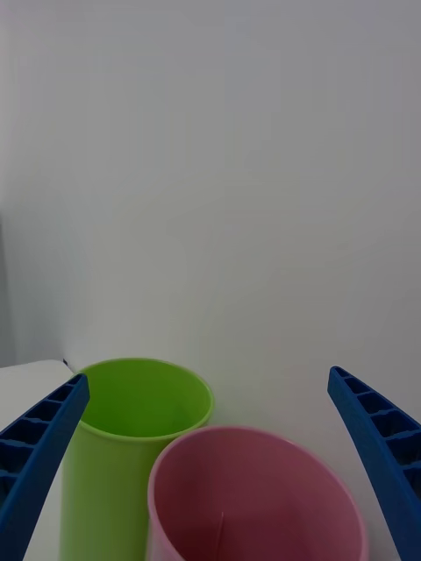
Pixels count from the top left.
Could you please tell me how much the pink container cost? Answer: Sorry, the photo can't tell.
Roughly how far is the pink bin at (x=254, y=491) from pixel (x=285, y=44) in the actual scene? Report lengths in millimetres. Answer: 472 mm
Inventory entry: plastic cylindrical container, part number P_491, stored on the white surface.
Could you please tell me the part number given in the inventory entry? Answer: It is P_491.
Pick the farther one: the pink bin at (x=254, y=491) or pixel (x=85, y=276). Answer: pixel (x=85, y=276)
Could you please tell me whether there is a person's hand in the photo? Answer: No, there is no hand in view.
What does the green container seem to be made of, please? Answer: Plastic, it seems.
